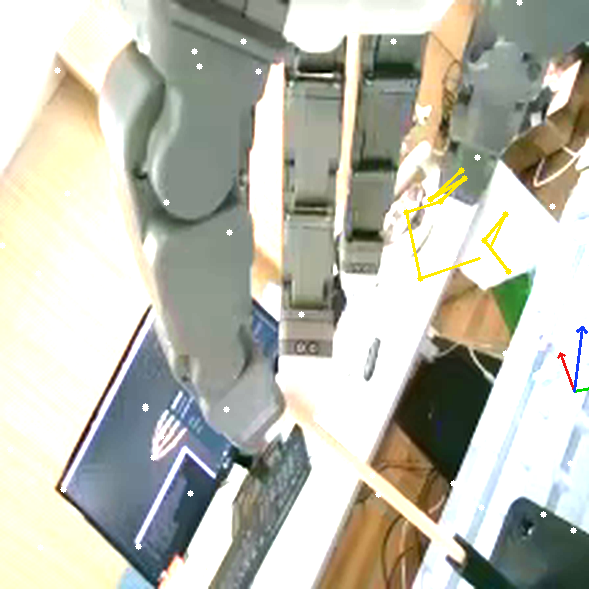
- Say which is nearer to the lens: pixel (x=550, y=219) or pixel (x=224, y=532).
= pixel (x=550, y=219)
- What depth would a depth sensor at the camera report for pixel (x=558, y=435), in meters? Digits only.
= 0.203
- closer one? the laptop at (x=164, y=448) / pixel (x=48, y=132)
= laptop at (x=164, y=448)
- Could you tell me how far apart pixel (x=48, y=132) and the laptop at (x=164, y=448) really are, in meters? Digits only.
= 2.212
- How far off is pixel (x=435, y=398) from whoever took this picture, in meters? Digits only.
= 0.850
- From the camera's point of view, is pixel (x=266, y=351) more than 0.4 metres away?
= Yes
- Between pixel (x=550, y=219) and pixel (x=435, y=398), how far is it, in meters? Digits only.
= 0.378
